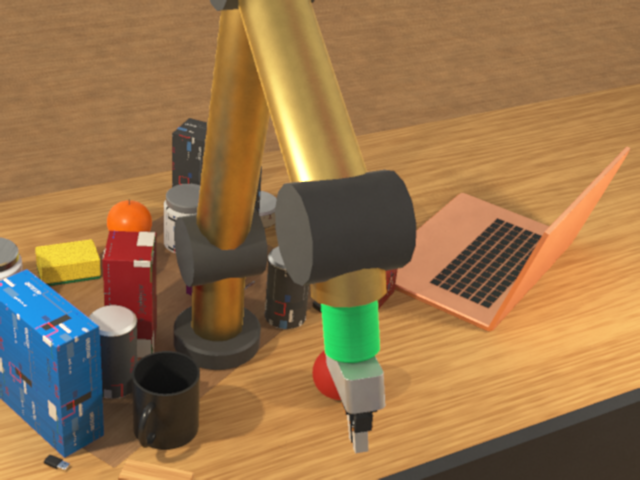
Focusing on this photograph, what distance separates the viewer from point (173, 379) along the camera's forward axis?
4.825 feet

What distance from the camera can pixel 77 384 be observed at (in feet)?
4.435

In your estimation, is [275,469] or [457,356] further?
[457,356]

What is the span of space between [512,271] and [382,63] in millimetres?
2300

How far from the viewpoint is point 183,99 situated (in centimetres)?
362.4

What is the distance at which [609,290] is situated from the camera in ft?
5.981

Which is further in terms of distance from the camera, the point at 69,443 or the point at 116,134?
the point at 116,134

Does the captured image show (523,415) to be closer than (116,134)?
Yes

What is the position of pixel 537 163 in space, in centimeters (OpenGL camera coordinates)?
(44.8, 15.8, -218.1)

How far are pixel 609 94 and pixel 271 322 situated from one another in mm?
1221

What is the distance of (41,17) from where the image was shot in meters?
4.105

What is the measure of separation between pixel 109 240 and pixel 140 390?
0.246 m

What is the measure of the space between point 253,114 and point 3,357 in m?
0.478

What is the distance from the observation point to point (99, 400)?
4.587ft

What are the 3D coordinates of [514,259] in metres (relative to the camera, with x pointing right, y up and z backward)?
(0.341, -0.034, -1.856)

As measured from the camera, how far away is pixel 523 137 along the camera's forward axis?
2.273m

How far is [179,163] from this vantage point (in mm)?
1873
